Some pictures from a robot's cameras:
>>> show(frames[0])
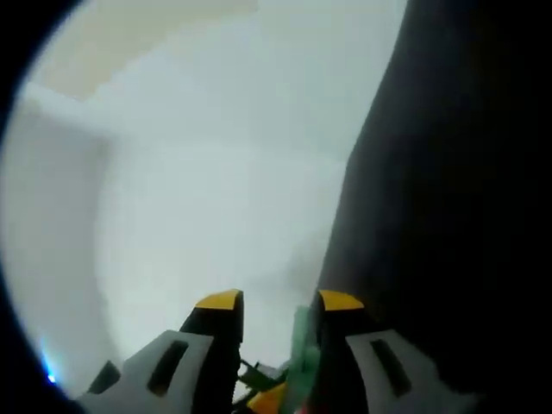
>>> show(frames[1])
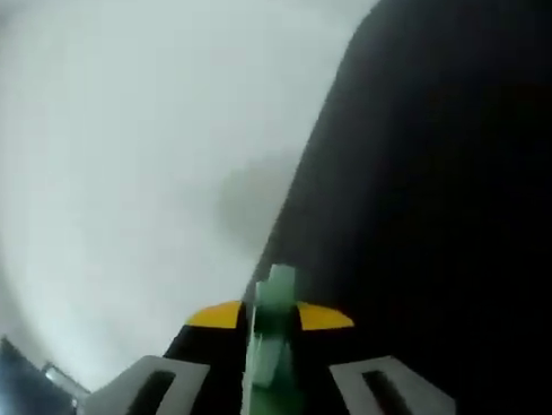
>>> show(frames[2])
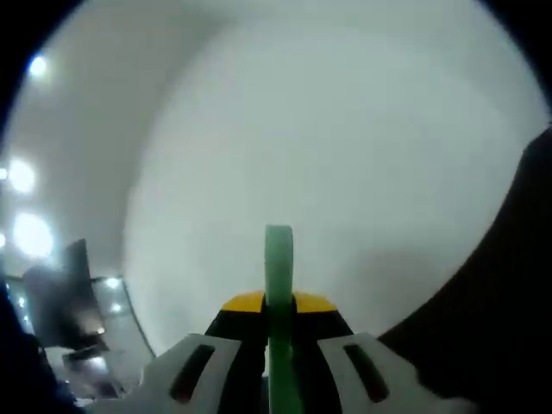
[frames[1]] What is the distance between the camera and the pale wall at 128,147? 48.9 centimetres
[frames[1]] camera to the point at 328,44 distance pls 41.7 centimetres
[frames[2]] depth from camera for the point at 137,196 103.5 centimetres
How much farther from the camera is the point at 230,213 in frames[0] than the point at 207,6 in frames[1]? 28.0 centimetres
